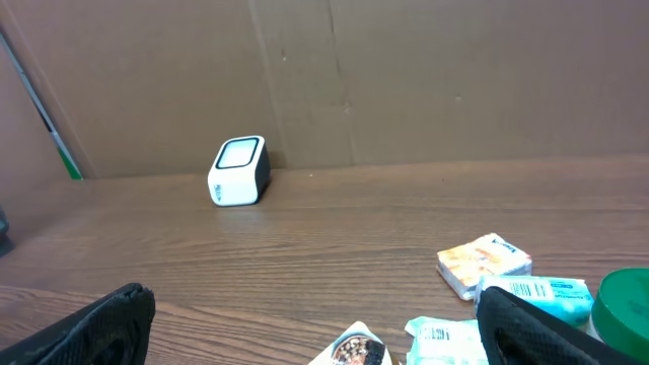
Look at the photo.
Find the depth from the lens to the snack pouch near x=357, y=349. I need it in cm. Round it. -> It's 25 cm away.
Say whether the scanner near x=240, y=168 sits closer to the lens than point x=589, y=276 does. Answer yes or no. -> No.
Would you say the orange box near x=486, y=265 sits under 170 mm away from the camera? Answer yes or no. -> No.
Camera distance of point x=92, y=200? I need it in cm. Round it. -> 74 cm or so.
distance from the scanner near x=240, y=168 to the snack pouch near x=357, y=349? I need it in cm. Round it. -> Estimated: 39 cm.
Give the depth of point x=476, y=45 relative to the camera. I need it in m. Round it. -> Roughly 0.50 m from the viewpoint.
